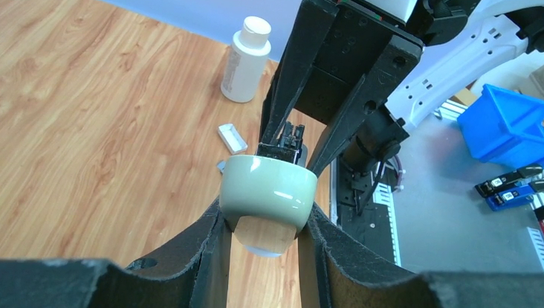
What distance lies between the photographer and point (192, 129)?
1.879 feet

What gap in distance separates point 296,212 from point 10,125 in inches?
21.32

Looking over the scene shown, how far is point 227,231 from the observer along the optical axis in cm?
9.8

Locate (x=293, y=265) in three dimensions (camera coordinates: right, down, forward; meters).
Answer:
(0.033, 0.169, 0.481)

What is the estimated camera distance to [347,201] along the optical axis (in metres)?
0.576

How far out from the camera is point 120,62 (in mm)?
613

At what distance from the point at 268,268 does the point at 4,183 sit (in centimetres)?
38.0

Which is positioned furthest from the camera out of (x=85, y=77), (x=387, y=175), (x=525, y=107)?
(x=525, y=107)

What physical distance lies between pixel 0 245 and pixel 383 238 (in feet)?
1.822

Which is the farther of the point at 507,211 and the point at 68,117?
the point at 507,211

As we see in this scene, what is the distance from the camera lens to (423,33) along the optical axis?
0.291 metres

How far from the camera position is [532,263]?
25.04 inches

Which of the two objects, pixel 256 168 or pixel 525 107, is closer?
pixel 256 168

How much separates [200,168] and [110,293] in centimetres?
50.8

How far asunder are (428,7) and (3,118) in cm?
57.8

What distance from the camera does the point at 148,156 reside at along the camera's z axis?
0.513 m

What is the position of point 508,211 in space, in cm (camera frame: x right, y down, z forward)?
(52.4, 12.8, 70.6)

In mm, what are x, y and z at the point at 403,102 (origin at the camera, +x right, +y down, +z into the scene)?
(207, -81, 510)

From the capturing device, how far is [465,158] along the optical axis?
30.37 inches

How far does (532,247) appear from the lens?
0.663 m

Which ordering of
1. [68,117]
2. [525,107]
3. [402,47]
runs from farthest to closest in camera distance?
[525,107] > [68,117] > [402,47]

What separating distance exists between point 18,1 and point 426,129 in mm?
922

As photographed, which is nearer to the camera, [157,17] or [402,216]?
[402,216]
